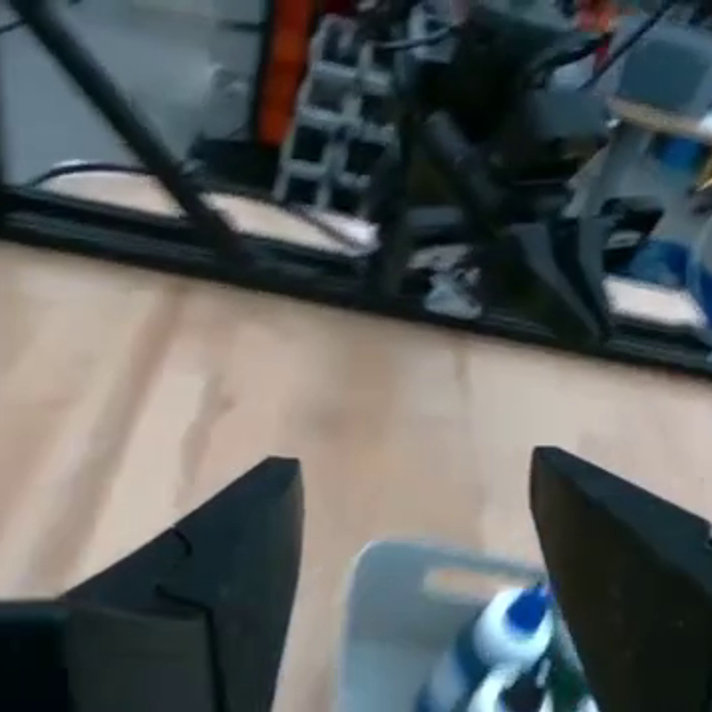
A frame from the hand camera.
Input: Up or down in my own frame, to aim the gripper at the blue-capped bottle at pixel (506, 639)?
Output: Down.
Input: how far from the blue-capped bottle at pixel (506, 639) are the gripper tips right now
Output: 7.0 in.
